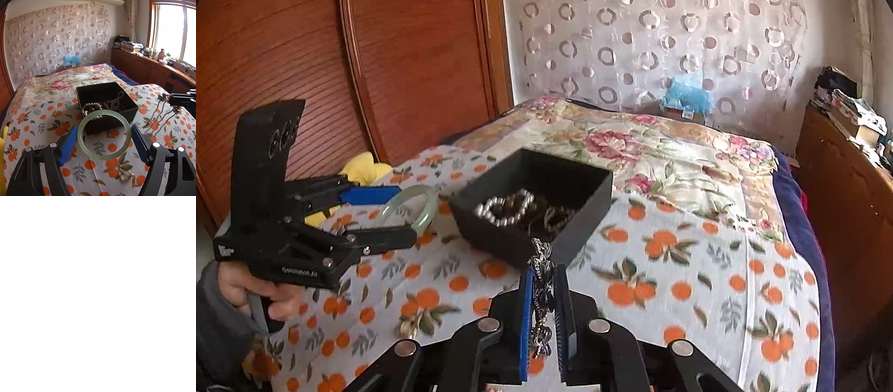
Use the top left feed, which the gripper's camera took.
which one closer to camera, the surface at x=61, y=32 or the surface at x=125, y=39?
surface at x=61, y=32
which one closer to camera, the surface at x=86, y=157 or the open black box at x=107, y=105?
surface at x=86, y=157
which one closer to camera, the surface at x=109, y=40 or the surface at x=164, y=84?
surface at x=164, y=84
